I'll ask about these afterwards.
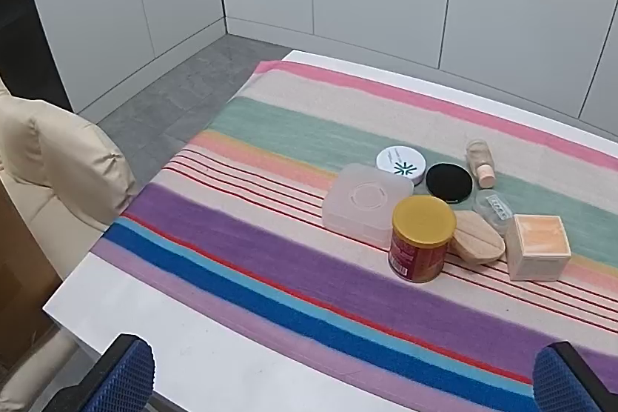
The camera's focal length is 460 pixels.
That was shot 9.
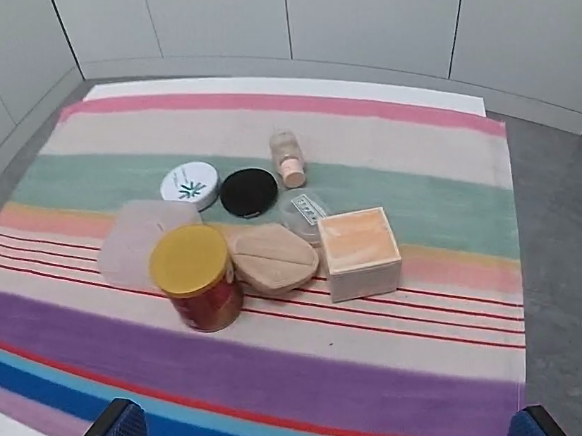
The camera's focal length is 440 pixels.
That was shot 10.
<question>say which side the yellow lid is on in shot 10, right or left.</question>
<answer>left</answer>
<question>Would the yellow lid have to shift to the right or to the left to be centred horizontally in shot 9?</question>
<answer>left</answer>
